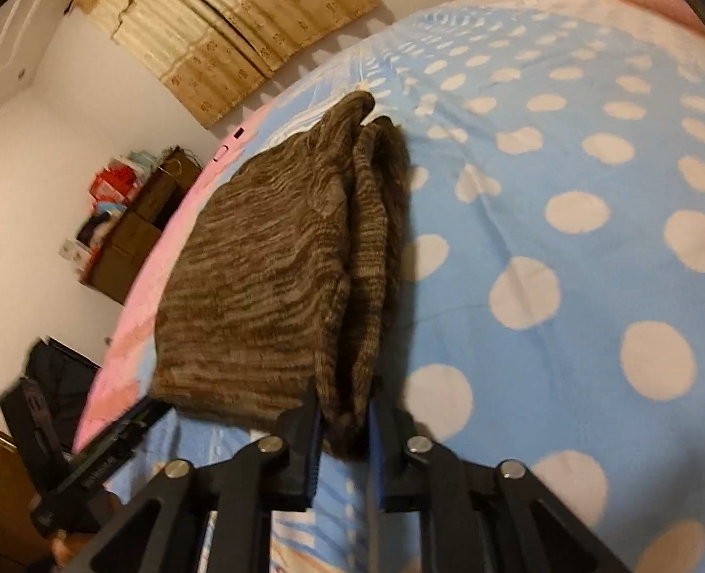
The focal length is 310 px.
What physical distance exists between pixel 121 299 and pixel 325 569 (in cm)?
221.1

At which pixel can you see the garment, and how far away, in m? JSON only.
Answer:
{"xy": [264, 279], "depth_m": 0.173}

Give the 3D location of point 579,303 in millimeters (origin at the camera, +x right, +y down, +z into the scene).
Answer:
(76, 4, 82)

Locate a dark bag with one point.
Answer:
(54, 368)

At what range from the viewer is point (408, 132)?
21.6cm

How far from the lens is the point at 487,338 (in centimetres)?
9.7

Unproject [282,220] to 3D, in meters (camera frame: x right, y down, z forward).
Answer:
(-0.046, -0.044, 0.198)

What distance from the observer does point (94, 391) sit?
0.412 m

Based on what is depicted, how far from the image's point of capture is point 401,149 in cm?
20.5

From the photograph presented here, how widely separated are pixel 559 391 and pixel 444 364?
42 mm

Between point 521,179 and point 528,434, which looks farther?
point 521,179

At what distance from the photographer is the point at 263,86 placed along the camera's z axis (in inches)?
68.20

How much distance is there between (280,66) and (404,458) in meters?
2.161

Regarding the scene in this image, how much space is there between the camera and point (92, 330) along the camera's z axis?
56.20 inches

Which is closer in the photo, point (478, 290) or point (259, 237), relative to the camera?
point (478, 290)

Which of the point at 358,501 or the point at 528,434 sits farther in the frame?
the point at 358,501

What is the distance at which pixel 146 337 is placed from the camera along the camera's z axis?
0.343 meters

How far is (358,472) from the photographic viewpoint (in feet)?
0.345

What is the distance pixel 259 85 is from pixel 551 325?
2.198 metres
